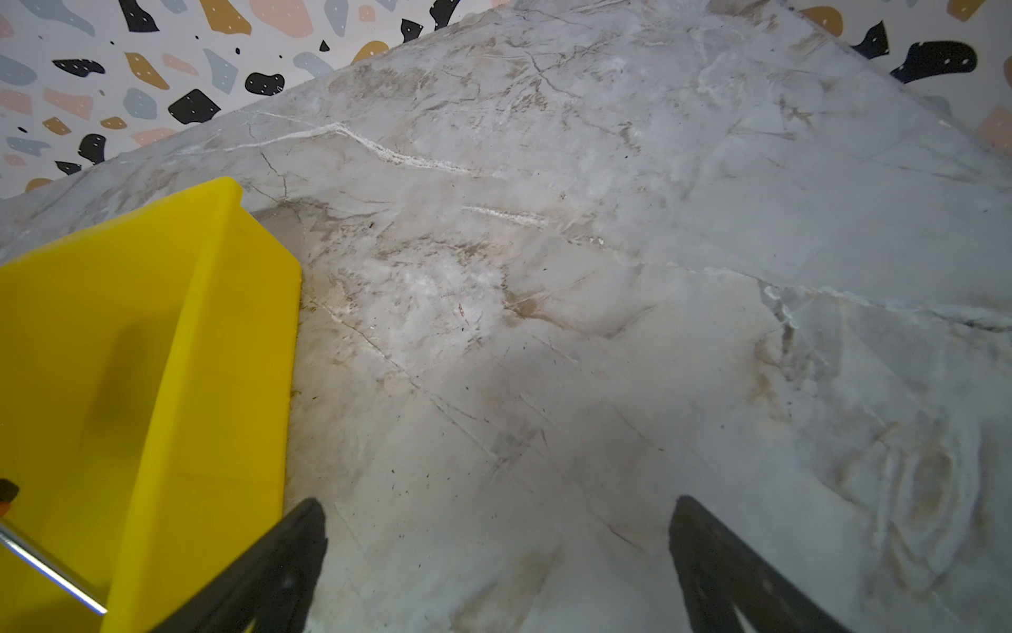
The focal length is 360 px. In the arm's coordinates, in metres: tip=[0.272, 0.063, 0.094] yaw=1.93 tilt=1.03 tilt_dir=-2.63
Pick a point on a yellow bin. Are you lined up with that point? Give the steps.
Yellow bin: at (149, 313)
Going straight down, the gripper lands at: (539, 526)
Gap right in the image ≈ -0.295 m
Gap up in the image ≈ 0.142 m
Image right, in the arm's axes = (cos(yaw), sin(yaw)) = (cos(1.93), sin(1.93)) = (-0.352, 0.936)
Image up, in the arm's axes = (-sin(yaw), cos(yaw)) = (-0.936, -0.352)
Move = gap right × image right + gap up × image up = -0.295 × (-0.352, 0.936) + 0.142 × (-0.936, -0.352) = (-0.029, -0.326) m
Goal = tip + move = (0.272, 0.063) + (-0.029, -0.326) = (0.243, -0.263) m
Length of the move = √((-0.029)² + (-0.326)²) = 0.327 m
Lined up (within 0.02 m)? 0.327 ≥ 0.02, so no
